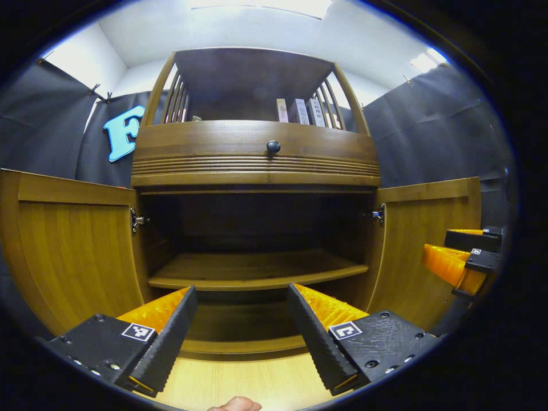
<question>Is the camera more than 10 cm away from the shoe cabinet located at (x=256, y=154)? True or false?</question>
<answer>true</answer>
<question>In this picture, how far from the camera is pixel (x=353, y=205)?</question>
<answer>~49.3 cm</answer>
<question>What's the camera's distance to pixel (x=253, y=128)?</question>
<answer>~33.2 cm</answer>
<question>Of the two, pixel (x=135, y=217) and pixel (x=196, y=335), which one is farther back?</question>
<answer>pixel (x=196, y=335)</answer>
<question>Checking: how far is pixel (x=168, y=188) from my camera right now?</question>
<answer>~28.9 cm</answer>
